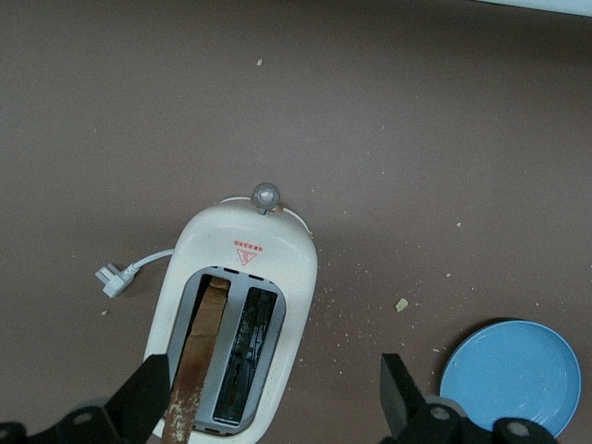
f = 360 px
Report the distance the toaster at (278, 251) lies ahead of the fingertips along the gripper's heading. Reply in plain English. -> That'd be 137 millimeters.
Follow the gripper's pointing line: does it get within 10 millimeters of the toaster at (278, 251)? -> No.
